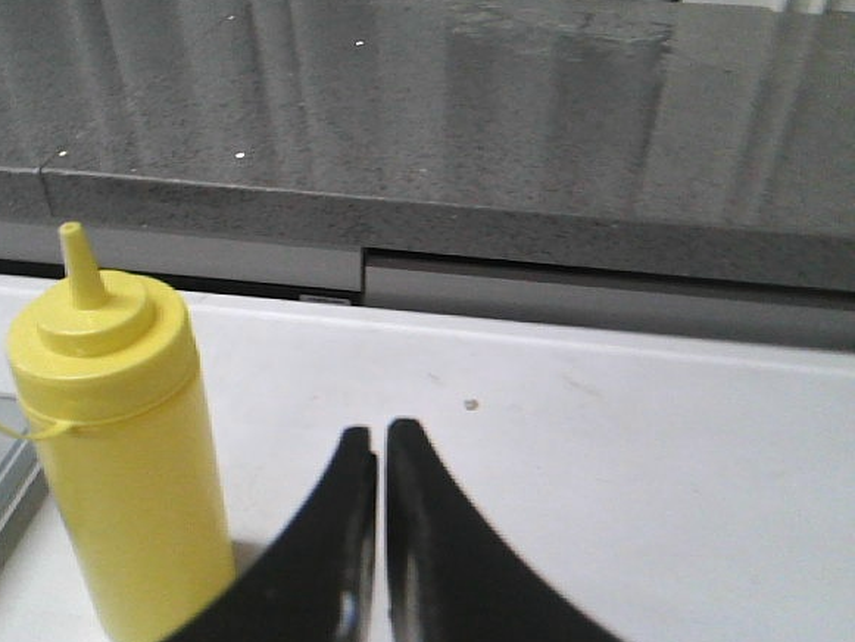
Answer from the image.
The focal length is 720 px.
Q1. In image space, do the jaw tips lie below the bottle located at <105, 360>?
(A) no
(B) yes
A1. B

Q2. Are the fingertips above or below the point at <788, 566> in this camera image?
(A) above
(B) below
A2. A

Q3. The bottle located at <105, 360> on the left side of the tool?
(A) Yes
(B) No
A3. A

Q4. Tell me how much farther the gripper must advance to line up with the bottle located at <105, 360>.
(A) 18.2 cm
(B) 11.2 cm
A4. B

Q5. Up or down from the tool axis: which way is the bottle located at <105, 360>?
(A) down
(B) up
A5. A

